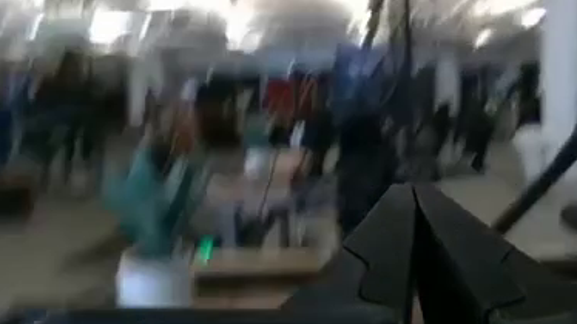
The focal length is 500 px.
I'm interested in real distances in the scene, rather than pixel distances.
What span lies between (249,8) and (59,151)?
2209 millimetres

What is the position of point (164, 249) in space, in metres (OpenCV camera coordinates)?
(-0.167, 0.119, 0.740)

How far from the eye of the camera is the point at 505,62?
168.46 inches

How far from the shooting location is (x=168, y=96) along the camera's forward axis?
4847mm

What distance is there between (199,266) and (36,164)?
468.3 cm

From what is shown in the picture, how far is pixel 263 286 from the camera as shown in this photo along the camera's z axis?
819 millimetres

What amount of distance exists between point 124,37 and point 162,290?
14.810 feet

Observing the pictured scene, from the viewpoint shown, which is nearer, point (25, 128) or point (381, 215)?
point (381, 215)

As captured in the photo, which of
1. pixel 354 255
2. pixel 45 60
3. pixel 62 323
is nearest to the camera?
pixel 62 323

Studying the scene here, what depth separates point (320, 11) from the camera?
460.6 centimetres

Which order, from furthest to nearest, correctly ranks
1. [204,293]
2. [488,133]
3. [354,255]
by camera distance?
[488,133] > [204,293] > [354,255]

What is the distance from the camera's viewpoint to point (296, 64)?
4.603 metres

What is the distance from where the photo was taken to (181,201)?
71.9cm

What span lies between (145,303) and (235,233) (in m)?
1.363

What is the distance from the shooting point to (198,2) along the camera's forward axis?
471.5 centimetres

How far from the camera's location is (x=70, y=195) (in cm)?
505.3

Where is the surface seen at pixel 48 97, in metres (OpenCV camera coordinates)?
(-2.172, -0.605, 4.965)

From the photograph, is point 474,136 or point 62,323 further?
point 474,136

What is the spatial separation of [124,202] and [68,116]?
467.7 centimetres

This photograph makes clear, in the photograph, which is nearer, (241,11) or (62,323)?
(62,323)

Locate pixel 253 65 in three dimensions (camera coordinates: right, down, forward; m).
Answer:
(-0.305, -0.901, 4.708)

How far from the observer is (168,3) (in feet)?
15.587

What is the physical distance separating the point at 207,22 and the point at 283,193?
10.515ft
